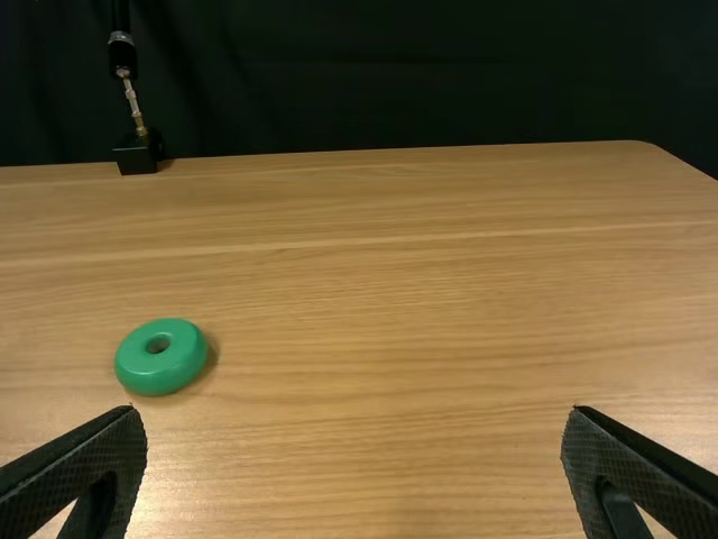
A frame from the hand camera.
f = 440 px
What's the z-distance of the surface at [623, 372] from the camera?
28.6 cm.
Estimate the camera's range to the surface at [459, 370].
29.1 cm.
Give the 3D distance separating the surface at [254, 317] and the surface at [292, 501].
14.7 cm.
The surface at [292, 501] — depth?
22.3 cm.
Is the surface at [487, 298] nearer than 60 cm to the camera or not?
Yes.
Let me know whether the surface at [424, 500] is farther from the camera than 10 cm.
Yes.
